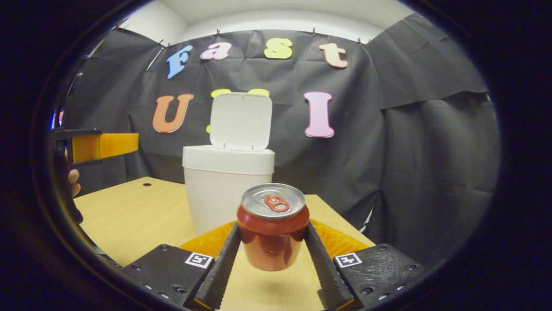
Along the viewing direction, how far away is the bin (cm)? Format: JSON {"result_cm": 28.6}
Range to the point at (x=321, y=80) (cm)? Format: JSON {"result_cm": 78.8}
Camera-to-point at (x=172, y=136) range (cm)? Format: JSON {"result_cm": 76.9}
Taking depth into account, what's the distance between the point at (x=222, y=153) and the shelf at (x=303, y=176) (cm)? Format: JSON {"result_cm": null}
